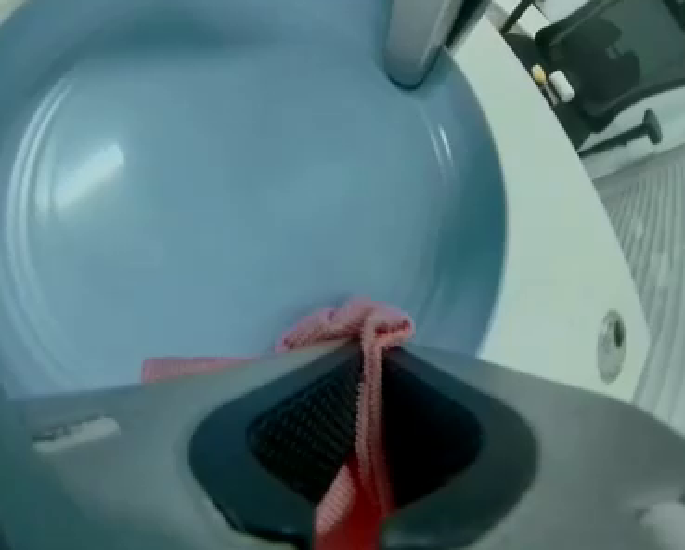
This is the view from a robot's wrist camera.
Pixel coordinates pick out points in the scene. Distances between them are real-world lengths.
Q1. Measure the spot at pixel (177,203) to the spot at pixel (359,255), straight line. Answer in a sentence.
A1. The distance of the spot at pixel (177,203) from the spot at pixel (359,255) is about 0.089 m.

Q2. Find the depth of the spot at pixel (292,248). Answer in a sentence.
A2. The distance from the camera to the spot at pixel (292,248) is 0.130 m.

Q3. Tell me the distance from the viewpoint to the spot at pixel (249,26). Answer in a sentence.
A3. The camera sees the spot at pixel (249,26) at a depth of 0.109 m.

Q4. I want to know how far the spot at pixel (359,255) is from the camera. Answer in a sentence.
A4. From the look of it, the spot at pixel (359,255) is 0.134 m from the camera.

Q5. If I drew a straight line from the spot at pixel (409,277) to the spot at pixel (416,153), how long would it be? Answer in a sentence.
A5. Measured point to point, the spot at pixel (409,277) and the spot at pixel (416,153) are 0.065 m apart.

Q6. What's the distance to the spot at pixel (416,153) from the camera position? Answer in a sentence.
A6. From where the picture was taken, the spot at pixel (416,153) is about 0.132 m away.

Q7. How far away does the spot at pixel (388,168) sit from the point where this was shot? Answer in a sentence.
A7. The spot at pixel (388,168) appears at a camera distance of 0.133 m.

Q8. How far is the spot at pixel (177,203) from me, looking through this camera? Tell me briefly.
A8. The spot at pixel (177,203) sits 0.118 m from the camera.

